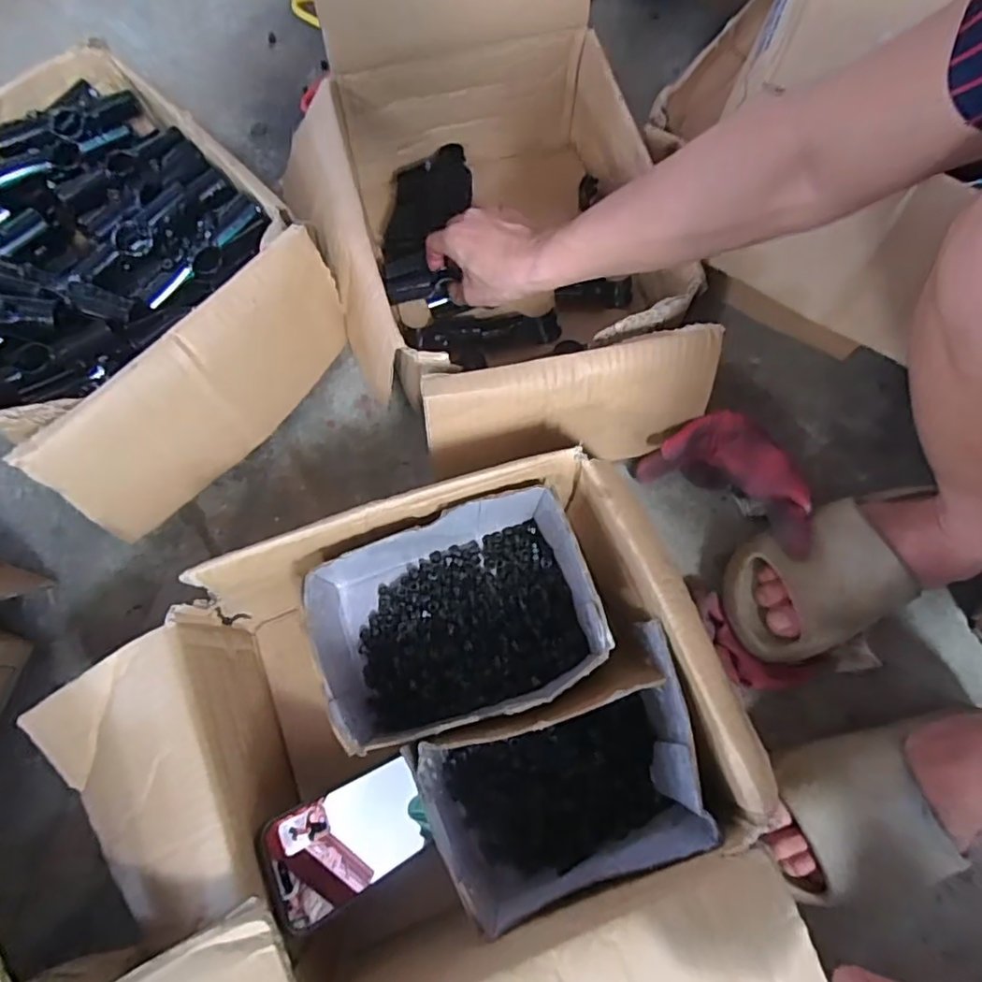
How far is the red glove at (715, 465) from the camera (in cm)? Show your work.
Opposite edges: (637, 461), (811, 545)
Actual size: about 18.5 cm
Size in pixels = sqrt((811 - 637)^2 + (545 - 461)^2) = 193 px
Focal length: about 590 px
Distance = focal length * actual size / size in pixels = 590 * 18.5 / 193 = 56.6 cm
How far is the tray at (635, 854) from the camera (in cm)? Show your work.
Opposite edges: (431, 834), (691, 729)
Actual size: about 21.2 cm
Size in pixels = sqrt((691 - 431)^2 + (834 - 729)^2) = 280 px
Distance = focal length * actual size / size in pixels = 590 * 21.2 / 280 = 44.7 cm
